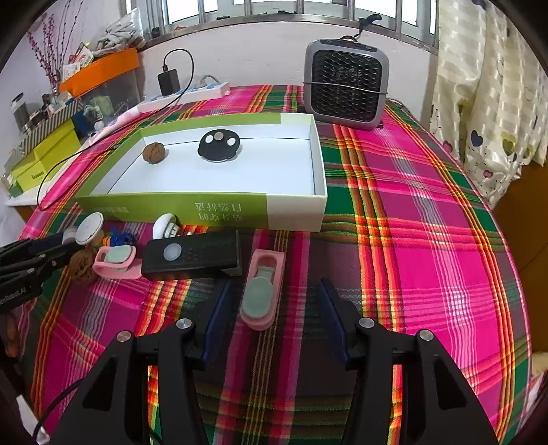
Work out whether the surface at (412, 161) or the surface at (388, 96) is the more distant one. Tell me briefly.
The surface at (388, 96) is further away.
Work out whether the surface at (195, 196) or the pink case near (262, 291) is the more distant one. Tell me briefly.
The surface at (195, 196) is further away.
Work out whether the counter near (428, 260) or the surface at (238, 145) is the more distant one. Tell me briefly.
The surface at (238, 145) is further away.
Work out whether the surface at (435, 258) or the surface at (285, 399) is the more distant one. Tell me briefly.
The surface at (435, 258) is further away.
